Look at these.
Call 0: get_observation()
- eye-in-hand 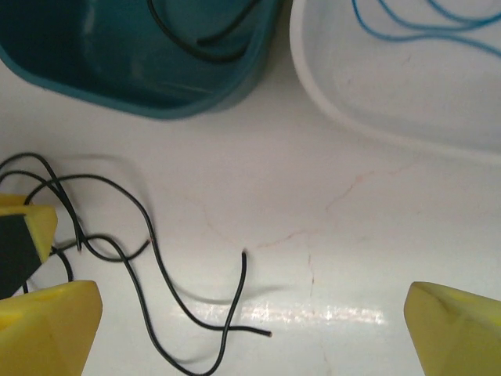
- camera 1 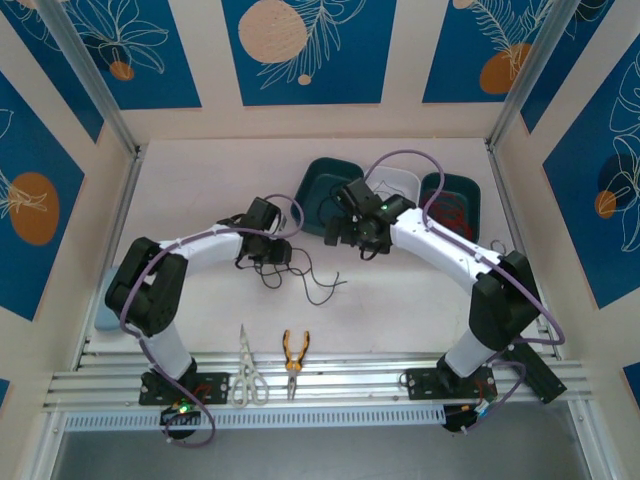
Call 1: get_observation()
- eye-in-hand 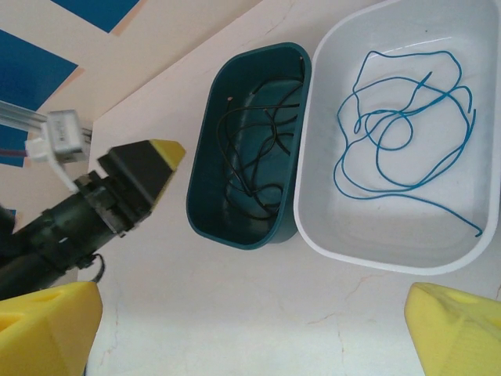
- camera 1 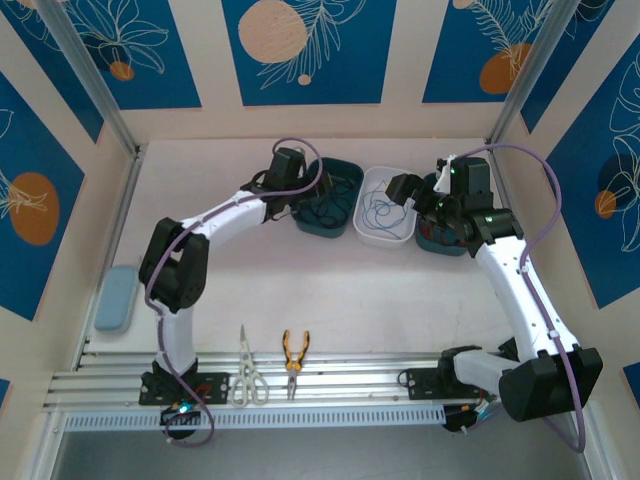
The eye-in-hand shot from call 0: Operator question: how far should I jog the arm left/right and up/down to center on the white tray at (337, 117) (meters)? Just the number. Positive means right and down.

0.037, -0.039

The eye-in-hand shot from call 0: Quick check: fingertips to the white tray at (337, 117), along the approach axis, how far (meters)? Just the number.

0.067

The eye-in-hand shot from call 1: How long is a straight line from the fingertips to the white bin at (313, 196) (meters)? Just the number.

0.244

